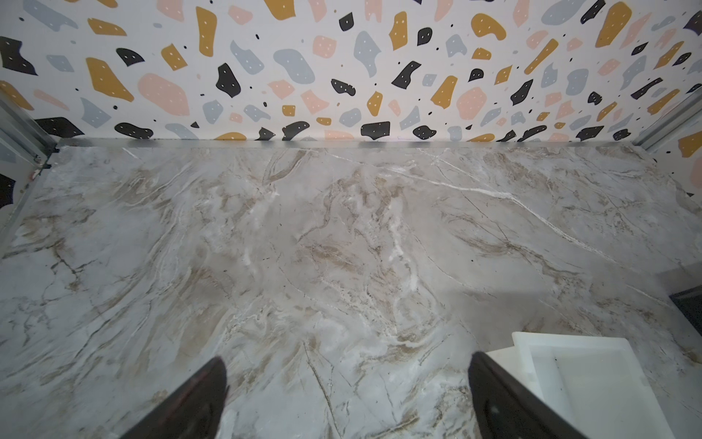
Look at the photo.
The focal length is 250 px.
the point at (194, 192) further from lens than the point at (497, 115)
Options: Yes | No

No

What's the depth of the point at (408, 137) in this frame?
Options: 10.7 inches | 18.7 inches

18.7 inches

Depth-wise, which is further back, the point at (565, 402) or the point at (223, 168)?
Options: the point at (223, 168) | the point at (565, 402)

the point at (223, 168)

how far the point at (223, 168) from the point at (497, 115)
Options: 73.6 inches | 30.2 inches | 19.4 inches | 47.2 inches

19.4 inches

For the point at (79, 53) and the point at (434, 87), which is farther from the camera?
Options: the point at (79, 53) | the point at (434, 87)

the point at (434, 87)

